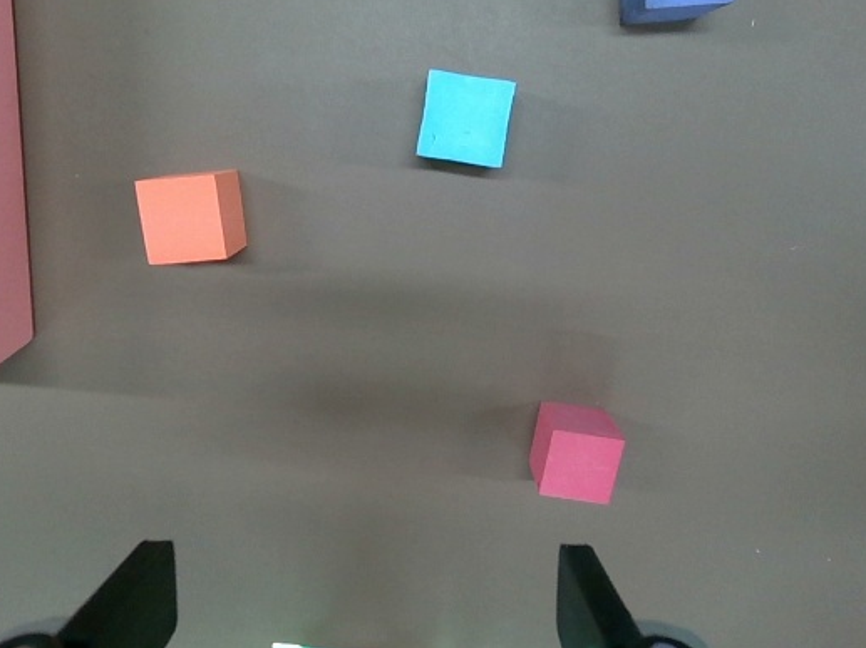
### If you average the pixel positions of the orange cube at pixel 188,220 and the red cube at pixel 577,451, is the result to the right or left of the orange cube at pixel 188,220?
right

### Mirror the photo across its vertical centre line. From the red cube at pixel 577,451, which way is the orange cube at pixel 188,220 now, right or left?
right

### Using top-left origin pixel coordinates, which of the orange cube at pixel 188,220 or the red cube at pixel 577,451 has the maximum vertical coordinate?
the red cube

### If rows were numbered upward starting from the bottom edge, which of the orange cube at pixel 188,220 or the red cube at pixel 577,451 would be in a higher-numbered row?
the orange cube

